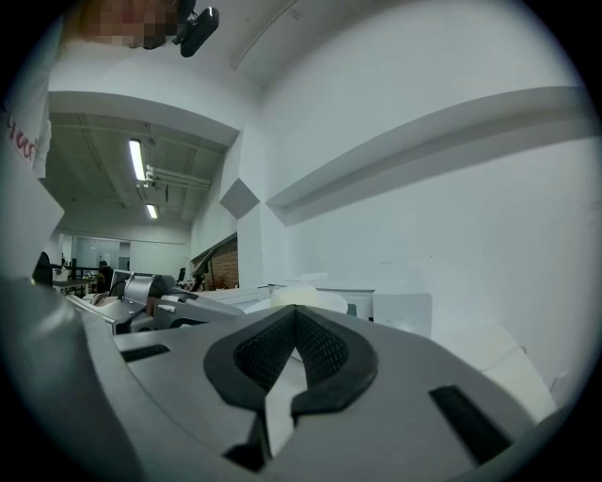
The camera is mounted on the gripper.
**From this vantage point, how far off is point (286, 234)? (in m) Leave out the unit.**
0.941

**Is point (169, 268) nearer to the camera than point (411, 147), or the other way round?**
point (411, 147)

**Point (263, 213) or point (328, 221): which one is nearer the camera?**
point (328, 221)

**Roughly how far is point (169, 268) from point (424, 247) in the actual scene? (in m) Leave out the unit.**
6.756

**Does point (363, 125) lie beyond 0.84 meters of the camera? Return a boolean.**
false

